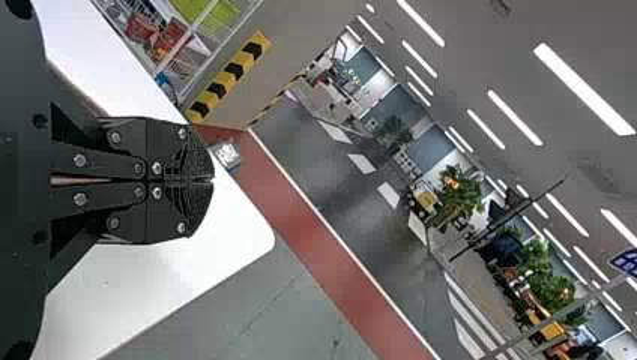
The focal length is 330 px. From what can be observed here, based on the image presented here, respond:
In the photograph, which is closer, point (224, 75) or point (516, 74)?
point (224, 75)

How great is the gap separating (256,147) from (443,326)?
2.89 m

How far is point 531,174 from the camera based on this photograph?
766.8 centimetres

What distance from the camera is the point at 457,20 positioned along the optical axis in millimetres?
4688

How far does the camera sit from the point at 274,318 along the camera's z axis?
5.228 feet

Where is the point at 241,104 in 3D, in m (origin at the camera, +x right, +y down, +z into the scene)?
(-0.666, -0.603, 2.638)

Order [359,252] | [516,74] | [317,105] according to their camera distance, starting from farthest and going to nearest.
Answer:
[317,105]
[516,74]
[359,252]

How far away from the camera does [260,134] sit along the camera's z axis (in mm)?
3468

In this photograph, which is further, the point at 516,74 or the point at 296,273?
the point at 516,74

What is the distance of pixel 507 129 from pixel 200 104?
632.3 cm

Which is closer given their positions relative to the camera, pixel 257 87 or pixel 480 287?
pixel 257 87

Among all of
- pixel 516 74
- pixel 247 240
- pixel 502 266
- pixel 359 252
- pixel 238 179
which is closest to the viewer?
pixel 247 240

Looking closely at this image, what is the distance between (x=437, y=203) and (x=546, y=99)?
186.72 inches

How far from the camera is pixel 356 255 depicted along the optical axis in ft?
10.37

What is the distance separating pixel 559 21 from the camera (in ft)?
9.50

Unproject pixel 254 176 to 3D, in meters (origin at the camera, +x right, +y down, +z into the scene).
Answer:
(-0.555, -0.019, 2.634)

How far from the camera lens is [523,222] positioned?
37.602ft

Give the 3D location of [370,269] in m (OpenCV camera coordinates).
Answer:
(0.458, 0.887, 3.187)

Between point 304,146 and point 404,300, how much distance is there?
236.7 centimetres

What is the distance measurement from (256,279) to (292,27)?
1685mm

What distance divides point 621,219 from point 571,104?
2.69 meters

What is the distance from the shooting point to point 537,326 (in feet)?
8.22

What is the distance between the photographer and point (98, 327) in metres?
0.20
